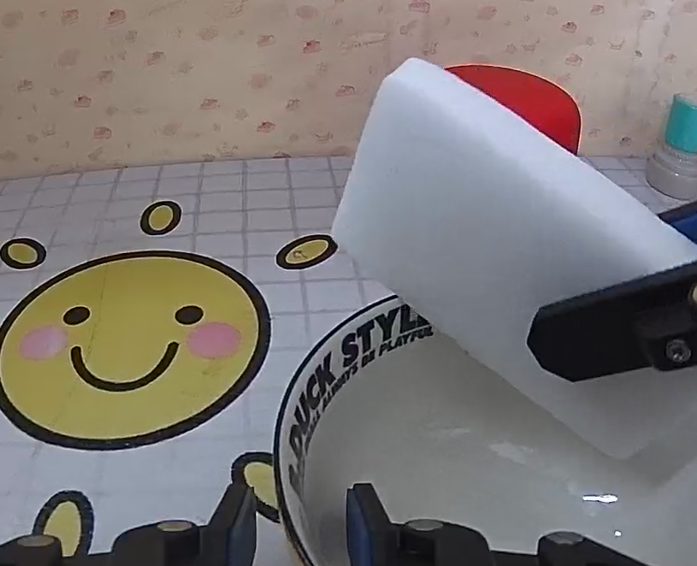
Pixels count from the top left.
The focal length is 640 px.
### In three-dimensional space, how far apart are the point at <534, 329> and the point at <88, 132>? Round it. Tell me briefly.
roughly 32 centimetres

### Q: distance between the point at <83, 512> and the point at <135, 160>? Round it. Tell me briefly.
Around 25 centimetres.

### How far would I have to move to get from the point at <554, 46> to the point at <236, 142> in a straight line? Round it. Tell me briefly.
~20 centimetres

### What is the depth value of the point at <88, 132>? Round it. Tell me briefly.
Somewhere near 36 centimetres.

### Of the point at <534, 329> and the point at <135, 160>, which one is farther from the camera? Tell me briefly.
the point at <135, 160>

